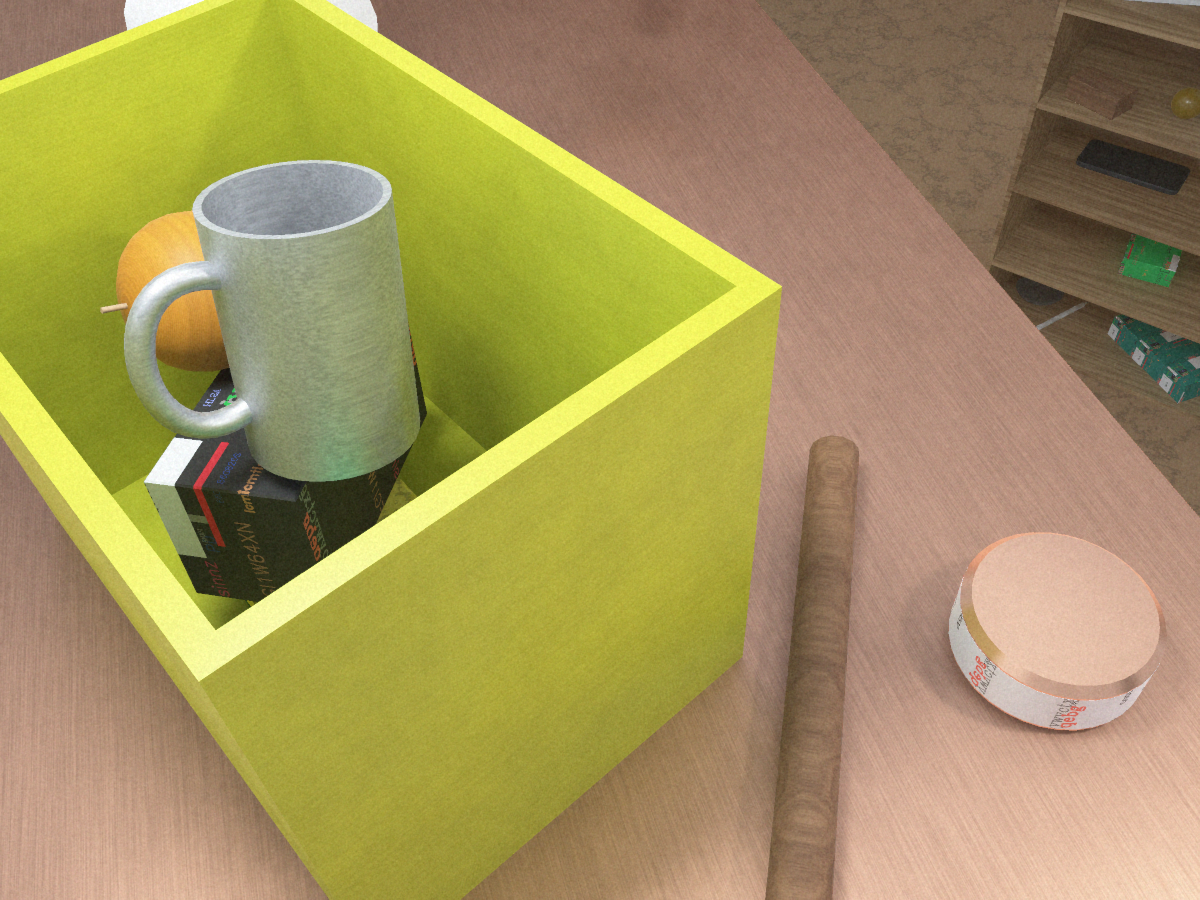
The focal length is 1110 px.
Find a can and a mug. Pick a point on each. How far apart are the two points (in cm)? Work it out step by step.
Can: at (1056, 630), depth ≈ 46.9 cm
Mug: at (295, 320), depth ≈ 38.4 cm
Difference across the image ≈ 32.2 cm
Depth difference = 46.9 − 38.4 = 8.5 cm
Total distance = √(difference across the image² + depth difference²) = √(32.2² + 8.5²) = 33.3 cm
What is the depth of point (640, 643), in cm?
42.0
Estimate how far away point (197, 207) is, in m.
0.387
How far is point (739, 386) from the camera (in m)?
0.358
